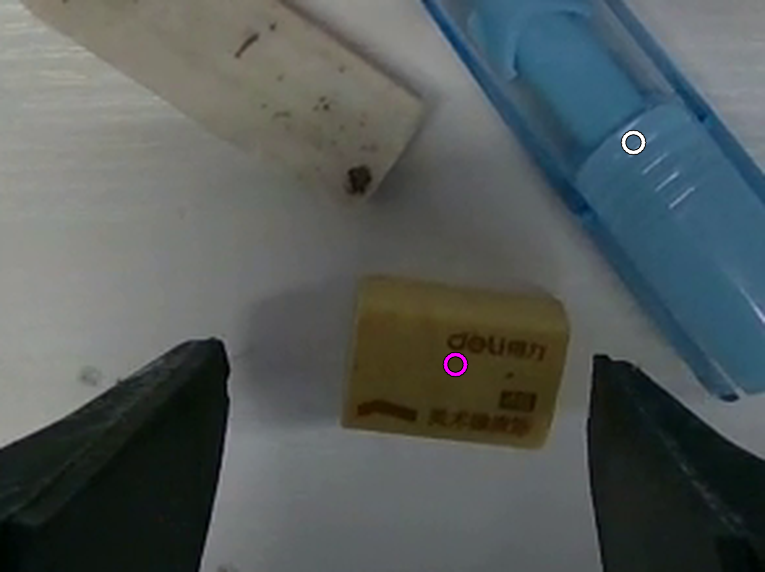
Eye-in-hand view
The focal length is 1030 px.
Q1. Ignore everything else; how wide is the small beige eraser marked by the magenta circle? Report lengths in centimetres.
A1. 3 centimetres.

